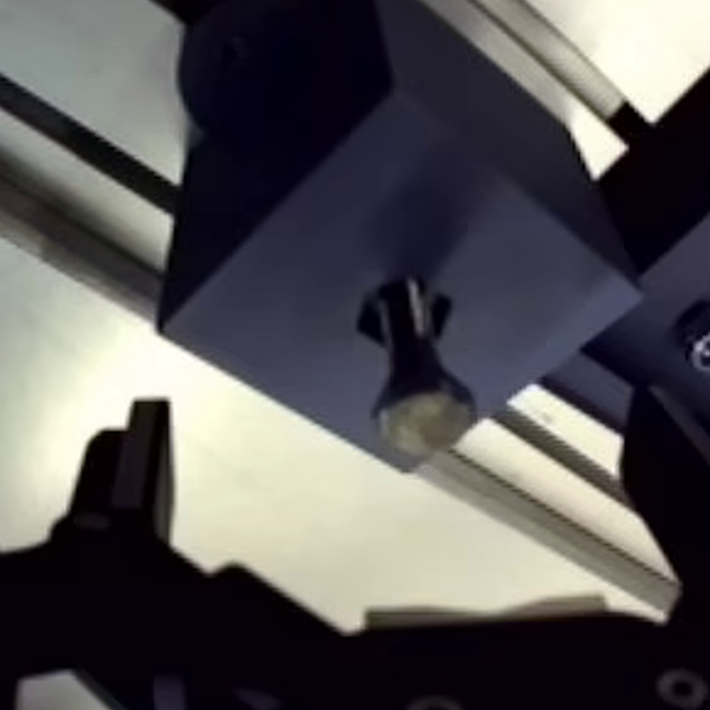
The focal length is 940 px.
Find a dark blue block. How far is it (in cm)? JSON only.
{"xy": [392, 206], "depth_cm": 17.5}
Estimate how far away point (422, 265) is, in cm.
18.4
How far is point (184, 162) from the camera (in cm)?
24.5
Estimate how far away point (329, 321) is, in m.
0.194
